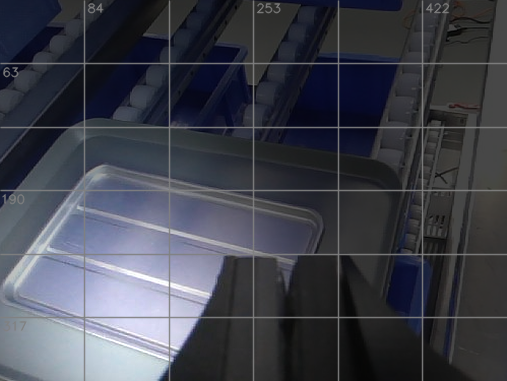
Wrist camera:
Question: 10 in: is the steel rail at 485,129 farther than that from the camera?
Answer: Yes.

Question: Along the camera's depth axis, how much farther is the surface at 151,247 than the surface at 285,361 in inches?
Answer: Roughly 12.8 in.

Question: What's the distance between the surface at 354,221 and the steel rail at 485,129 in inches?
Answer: Roughly 5.2 in.

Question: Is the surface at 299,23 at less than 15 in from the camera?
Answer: No.

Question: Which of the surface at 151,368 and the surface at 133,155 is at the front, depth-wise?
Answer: The surface at 151,368.

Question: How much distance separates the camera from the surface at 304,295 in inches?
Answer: Roughly 4.0 in.

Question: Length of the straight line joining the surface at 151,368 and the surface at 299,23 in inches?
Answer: Roughly 16.6 in.

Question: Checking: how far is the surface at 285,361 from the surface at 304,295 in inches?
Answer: Roughly 0.7 in.

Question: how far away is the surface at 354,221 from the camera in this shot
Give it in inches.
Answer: Roughly 15.4 in.

